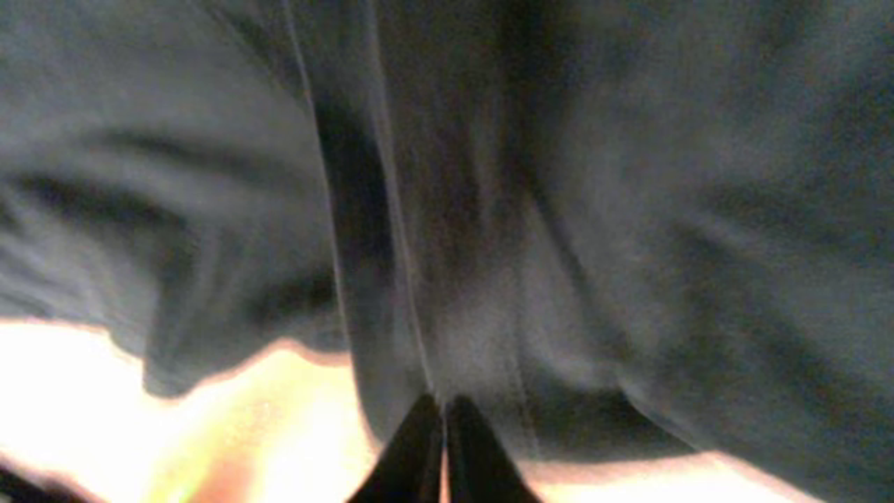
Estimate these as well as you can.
### Estimate how much forward motion is left before the fingertips draw even with the dark cloth at column 581, row 175. Measure in metres.
Around 0.024 m forward.

### For alignment with the dark cloth at column 581, row 175, how should the TCP move across and up or down in its own frame? Measure in metres.
About 0.030 m right and 0.045 m up.

